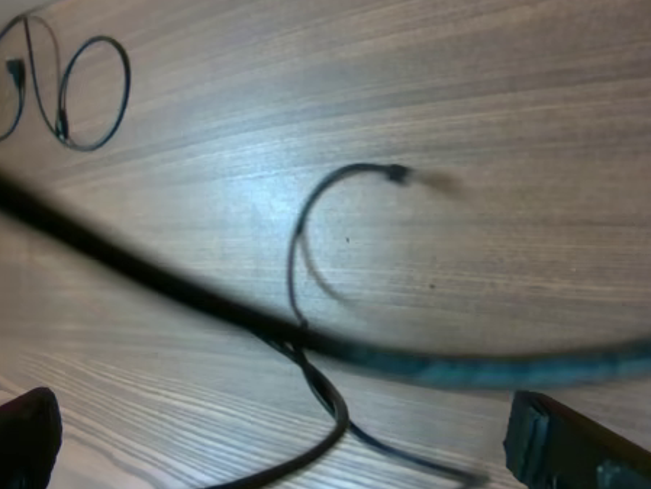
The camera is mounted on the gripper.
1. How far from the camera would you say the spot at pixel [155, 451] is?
20.8in
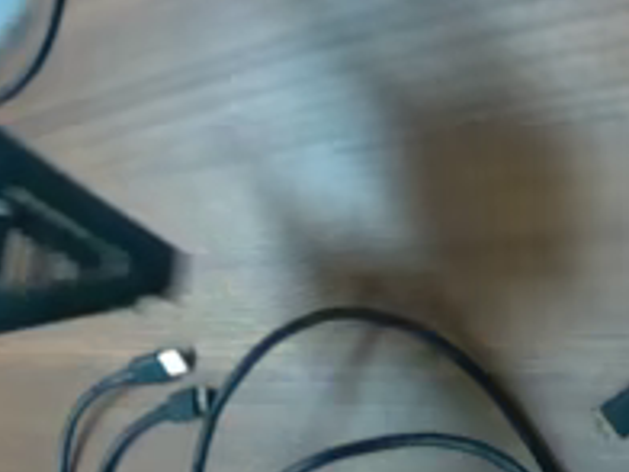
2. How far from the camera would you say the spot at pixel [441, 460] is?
17.5in
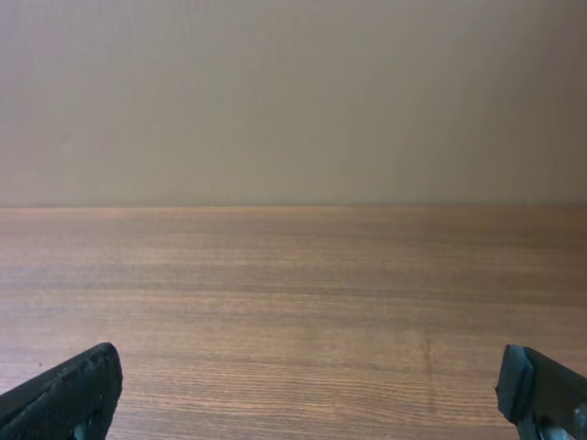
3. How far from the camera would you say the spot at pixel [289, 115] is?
23.1in
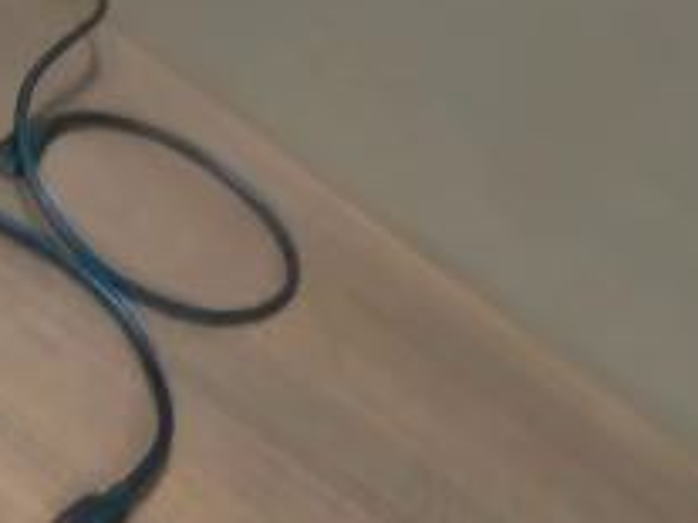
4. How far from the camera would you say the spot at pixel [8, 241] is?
17.0in
